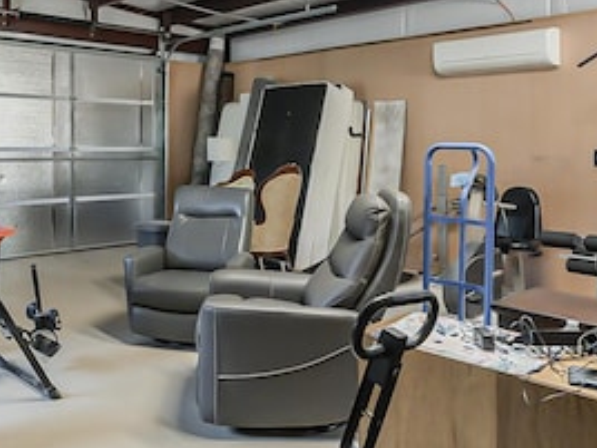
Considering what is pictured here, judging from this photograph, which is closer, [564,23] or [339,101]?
[564,23]

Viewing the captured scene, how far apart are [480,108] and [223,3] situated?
3182mm

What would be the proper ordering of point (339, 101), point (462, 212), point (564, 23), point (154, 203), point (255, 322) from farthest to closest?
point (154, 203), point (339, 101), point (564, 23), point (462, 212), point (255, 322)

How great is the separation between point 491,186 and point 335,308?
0.90 meters

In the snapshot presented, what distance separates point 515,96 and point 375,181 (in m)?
1.68

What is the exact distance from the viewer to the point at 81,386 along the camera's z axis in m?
3.44

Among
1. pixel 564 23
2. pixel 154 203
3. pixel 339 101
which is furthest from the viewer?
pixel 154 203

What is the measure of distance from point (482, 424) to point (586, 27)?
15.5ft

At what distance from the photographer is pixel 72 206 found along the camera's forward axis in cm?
726

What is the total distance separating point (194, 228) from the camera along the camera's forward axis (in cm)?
466

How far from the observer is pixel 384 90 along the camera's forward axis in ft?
22.8

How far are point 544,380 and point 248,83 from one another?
7032mm

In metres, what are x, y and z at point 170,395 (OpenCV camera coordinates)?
(-0.70, 0.88, 3.40)

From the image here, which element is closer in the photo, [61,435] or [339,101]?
[61,435]

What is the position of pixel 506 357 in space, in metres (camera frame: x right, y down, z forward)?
(0.57, 0.36, 1.94)

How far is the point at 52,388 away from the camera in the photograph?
129 inches

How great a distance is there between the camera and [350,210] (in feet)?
11.0

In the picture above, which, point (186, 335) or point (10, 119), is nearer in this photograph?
point (186, 335)

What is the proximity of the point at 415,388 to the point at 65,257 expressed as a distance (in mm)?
5826

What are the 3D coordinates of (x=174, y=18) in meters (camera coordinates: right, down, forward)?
(-1.64, -2.71, 7.89)

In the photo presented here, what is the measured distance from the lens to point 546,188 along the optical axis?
597 centimetres

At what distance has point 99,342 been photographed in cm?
419

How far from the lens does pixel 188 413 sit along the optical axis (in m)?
3.21
